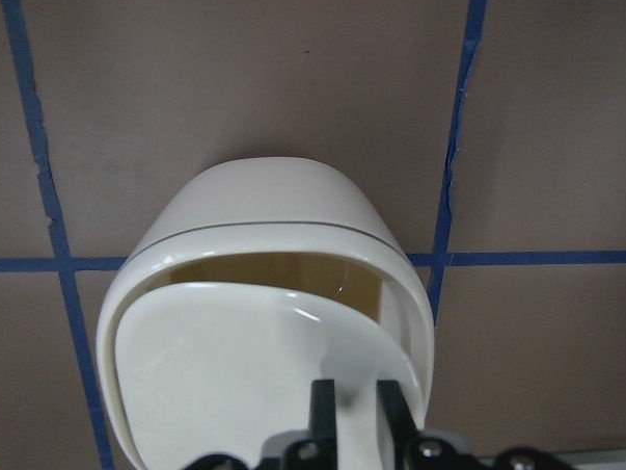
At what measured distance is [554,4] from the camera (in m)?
0.256

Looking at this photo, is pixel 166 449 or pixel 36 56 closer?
pixel 166 449

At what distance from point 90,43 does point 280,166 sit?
119 millimetres

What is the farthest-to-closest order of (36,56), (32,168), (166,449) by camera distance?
(32,168) > (36,56) > (166,449)

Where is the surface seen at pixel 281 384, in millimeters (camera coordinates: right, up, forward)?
(-11, -54, 173)

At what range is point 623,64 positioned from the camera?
0.272 metres

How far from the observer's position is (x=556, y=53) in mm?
267

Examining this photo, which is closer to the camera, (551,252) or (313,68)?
(313,68)

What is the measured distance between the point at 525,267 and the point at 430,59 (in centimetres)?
15.6

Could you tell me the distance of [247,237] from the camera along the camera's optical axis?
0.163m

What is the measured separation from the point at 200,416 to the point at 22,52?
210mm

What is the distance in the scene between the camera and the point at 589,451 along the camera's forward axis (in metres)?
0.405

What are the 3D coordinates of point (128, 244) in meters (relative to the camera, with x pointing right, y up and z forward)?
(-0.116, -0.006, 0.304)

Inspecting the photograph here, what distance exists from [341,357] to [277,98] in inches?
6.33

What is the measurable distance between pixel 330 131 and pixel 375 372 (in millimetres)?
156

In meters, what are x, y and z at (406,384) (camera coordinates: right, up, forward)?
(0.034, -0.054, 0.172)

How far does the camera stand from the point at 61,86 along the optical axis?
0.859ft

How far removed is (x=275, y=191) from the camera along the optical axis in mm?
205

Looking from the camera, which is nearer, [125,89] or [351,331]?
[351,331]

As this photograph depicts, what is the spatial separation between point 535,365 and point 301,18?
0.297m

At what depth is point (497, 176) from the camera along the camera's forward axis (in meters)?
0.297

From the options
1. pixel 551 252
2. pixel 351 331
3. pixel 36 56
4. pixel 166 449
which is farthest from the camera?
pixel 551 252

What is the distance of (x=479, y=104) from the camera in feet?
0.910
